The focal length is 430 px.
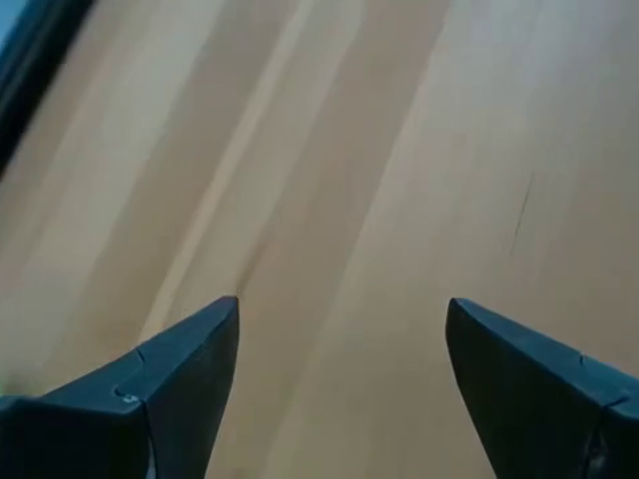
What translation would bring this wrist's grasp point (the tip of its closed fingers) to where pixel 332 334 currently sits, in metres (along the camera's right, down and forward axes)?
(0.000, 0.029, 0.115)

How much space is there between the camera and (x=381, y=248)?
0.231m

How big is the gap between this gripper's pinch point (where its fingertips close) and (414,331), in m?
0.119

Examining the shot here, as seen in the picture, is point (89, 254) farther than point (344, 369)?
Yes

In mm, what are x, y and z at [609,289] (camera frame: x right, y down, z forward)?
(138, 24, 208)

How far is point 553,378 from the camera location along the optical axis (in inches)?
2.59

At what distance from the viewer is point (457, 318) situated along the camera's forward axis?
0.330ft

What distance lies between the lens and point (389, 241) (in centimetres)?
23.1

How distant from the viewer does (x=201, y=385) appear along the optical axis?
78 millimetres

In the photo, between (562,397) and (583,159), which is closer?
(562,397)

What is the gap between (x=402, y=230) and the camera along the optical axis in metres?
0.231

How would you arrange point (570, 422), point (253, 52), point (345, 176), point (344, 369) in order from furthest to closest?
point (253, 52), point (345, 176), point (344, 369), point (570, 422)

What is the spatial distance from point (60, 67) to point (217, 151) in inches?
5.60

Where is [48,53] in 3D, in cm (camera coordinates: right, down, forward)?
(-18.6, -12.7, 28.7)

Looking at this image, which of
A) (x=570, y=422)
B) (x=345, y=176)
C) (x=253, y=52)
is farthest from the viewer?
(x=253, y=52)

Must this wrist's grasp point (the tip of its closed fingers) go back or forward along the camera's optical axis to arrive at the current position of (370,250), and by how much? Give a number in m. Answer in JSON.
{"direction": "forward", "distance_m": 0.122}

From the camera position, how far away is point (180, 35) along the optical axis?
0.284 metres

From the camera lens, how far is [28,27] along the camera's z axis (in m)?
0.285

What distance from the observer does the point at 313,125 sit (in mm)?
253

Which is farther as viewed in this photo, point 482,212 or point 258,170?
point 258,170

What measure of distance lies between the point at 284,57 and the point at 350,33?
4.3 cm

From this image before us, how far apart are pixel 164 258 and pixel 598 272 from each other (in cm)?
22.9

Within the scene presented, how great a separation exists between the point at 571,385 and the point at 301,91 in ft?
0.756

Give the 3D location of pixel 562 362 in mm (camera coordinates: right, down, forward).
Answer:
(40, 20, 71)

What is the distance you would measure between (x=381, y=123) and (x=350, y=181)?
0.038m

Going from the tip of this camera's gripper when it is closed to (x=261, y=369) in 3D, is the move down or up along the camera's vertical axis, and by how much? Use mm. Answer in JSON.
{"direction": "down", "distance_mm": 49}

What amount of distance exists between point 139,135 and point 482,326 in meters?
0.252
